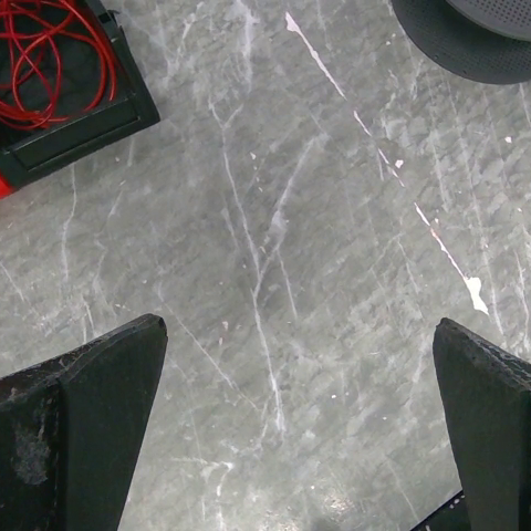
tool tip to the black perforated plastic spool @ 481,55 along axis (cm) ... 36
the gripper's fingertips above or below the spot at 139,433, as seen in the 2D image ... above
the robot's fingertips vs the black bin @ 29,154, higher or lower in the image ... lower
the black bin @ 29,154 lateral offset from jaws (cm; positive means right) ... -20
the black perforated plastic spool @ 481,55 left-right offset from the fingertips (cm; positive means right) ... +16
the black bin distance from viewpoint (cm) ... 34
